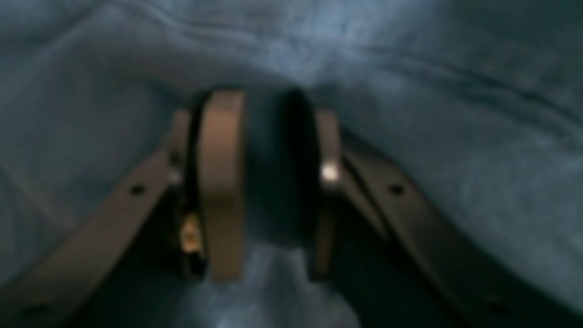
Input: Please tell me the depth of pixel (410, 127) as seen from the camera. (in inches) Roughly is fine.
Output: It's roughly 4 inches from the lens.
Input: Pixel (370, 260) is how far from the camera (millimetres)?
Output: About 79 millimetres from the camera.
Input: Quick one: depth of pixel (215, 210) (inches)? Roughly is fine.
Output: The depth is 3 inches.
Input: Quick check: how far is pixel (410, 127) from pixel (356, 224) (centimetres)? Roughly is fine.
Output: Roughly 3 centimetres.
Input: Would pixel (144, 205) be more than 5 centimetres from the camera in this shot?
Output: Yes.
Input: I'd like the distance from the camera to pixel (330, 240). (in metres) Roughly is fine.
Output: Estimated at 0.09 metres.
